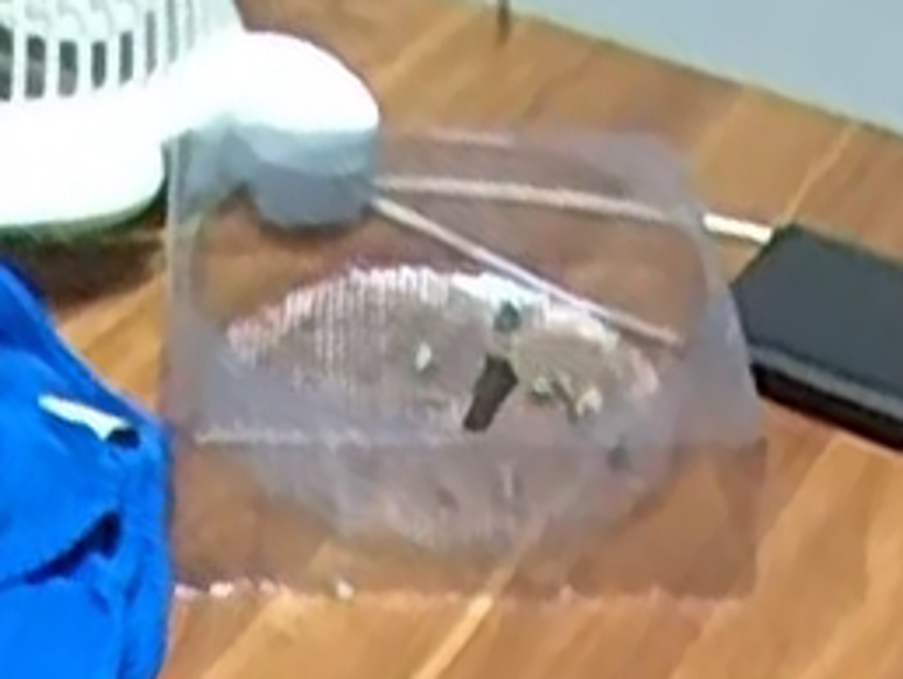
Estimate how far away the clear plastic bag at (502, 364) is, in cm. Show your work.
Opposite edges: (163, 389), (758, 392)
Physical size ≈ 18.0 cm
Size in pixels = √((758 − 163)² + (392 − 389)²) = 595 px
Focal length ≈ 2330 px
Distance from the camera = focal length × physical size ÷ size in pixels = 2330 × 18.0 ÷ 595 = 70.5 cm
